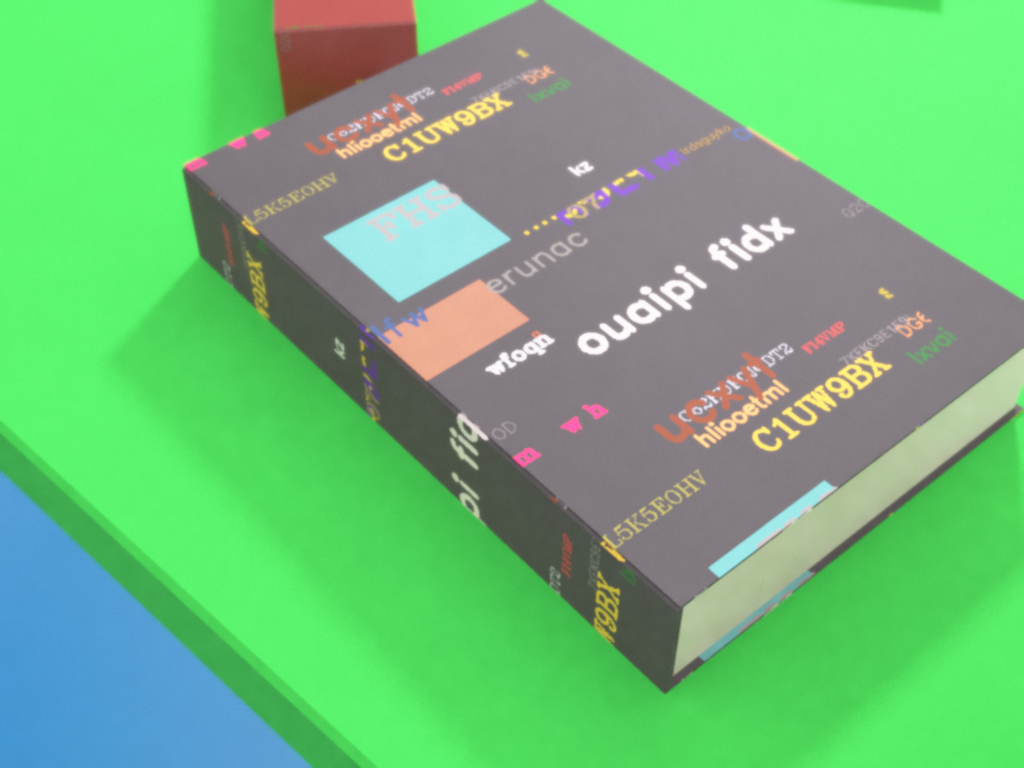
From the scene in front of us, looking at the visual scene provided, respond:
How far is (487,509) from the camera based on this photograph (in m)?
0.365

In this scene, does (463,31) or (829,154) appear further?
(463,31)

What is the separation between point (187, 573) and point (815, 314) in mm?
174

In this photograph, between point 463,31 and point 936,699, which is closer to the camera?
point 936,699

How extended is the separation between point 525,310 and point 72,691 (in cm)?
87.3

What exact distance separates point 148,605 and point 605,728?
5.13 inches

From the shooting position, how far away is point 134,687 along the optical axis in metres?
1.135

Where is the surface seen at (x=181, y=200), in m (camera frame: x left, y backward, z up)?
(0.106, -0.461, 0.059)

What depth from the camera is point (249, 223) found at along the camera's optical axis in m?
0.400

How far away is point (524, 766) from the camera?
0.324 metres

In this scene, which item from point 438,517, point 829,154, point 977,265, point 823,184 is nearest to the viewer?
point 438,517

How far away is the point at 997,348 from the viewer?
367 mm

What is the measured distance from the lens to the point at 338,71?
0.471 m

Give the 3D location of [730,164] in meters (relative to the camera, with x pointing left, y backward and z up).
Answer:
(-0.063, -0.418, 0.064)

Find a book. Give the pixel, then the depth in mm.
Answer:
[613, 322], 373 mm

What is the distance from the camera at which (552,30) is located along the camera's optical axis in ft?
1.531

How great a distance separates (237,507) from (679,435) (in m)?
0.117

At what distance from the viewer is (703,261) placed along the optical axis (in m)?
0.389
